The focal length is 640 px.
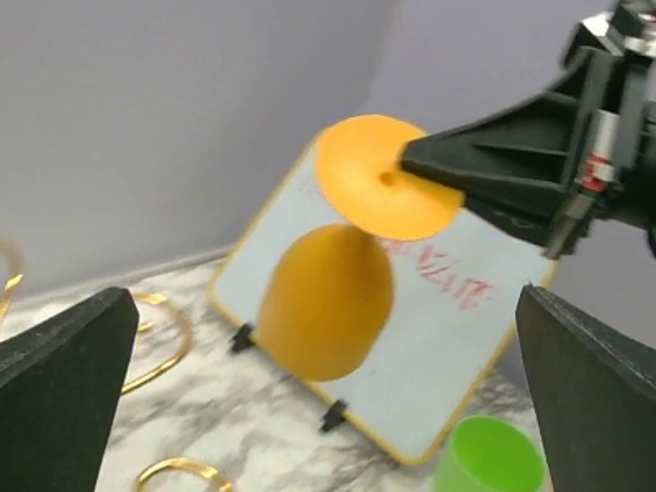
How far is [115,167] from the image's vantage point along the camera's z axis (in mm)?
759

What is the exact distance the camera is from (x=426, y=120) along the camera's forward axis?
940 millimetres

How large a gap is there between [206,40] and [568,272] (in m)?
0.539

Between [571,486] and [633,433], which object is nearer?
[633,433]

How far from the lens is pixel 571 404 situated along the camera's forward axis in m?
0.114

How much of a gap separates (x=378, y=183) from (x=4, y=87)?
47.1 cm

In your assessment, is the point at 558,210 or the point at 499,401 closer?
the point at 558,210

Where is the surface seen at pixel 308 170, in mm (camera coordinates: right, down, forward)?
(-25, -98, 830)

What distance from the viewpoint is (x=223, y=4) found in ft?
2.372

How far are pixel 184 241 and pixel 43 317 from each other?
22.0 centimetres

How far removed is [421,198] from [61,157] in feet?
1.719

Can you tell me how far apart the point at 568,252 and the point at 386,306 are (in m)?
0.110

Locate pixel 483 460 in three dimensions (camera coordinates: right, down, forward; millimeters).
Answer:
(137, 188, 565)

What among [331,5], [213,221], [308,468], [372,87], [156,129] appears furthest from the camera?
[372,87]

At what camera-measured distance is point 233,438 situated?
68.7 cm

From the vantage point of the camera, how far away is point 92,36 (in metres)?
0.644

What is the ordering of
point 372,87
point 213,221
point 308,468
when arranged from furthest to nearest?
point 372,87 → point 213,221 → point 308,468

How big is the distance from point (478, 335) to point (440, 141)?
417 millimetres

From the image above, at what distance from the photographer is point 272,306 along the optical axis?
395 millimetres

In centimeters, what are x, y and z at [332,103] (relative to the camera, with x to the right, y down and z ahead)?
(0.8, -21.4, 95.5)

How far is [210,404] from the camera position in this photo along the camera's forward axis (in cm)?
71.7

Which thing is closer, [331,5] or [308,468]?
[308,468]

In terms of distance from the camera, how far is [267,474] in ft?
2.169
